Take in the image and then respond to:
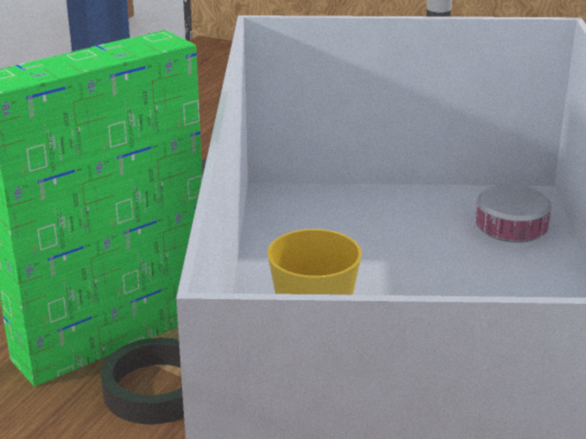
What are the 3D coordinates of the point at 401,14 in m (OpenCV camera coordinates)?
(0.170, -0.322, 1.650)

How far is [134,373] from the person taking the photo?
996mm

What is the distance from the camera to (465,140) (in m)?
1.298

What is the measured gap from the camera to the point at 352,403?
0.751m

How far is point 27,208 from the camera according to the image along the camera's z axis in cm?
89.6

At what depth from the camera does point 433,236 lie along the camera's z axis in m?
1.215

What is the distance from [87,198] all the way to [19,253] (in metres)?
0.076

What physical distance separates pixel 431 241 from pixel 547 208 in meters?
0.137

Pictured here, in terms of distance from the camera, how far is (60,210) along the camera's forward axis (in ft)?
3.014

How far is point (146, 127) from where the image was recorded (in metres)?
0.941

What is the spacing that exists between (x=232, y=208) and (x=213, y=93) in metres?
0.545

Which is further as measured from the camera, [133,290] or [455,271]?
[455,271]

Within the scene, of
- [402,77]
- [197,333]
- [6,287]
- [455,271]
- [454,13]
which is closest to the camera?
[197,333]

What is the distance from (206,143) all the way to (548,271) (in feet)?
1.711

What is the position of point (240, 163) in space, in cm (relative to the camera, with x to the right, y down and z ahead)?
(-6.0, -6.4, 119.8)

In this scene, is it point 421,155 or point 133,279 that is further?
point 421,155

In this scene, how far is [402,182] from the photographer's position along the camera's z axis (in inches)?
52.28
